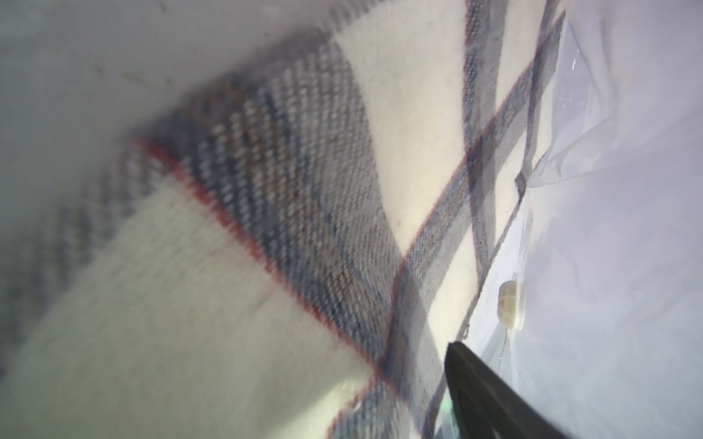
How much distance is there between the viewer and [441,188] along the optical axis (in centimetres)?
14.1

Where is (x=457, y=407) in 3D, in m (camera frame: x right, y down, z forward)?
(0.039, 0.064, 0.087)

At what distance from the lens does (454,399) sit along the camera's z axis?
9.0 centimetres

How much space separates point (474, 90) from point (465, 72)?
0.020 m

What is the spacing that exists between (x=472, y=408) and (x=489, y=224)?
0.606 ft

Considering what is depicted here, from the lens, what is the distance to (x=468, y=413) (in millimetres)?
82

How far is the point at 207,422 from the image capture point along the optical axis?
7.1 cm

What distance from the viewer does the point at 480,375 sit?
0.076m

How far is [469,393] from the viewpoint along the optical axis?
0.264ft

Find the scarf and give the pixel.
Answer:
(266, 213)

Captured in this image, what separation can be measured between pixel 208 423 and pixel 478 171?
0.635 feet

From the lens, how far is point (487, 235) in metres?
0.235

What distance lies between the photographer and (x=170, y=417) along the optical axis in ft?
0.207

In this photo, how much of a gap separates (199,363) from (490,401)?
0.274 ft

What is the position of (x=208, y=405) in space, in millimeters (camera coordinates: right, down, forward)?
(-40, 51, 71)
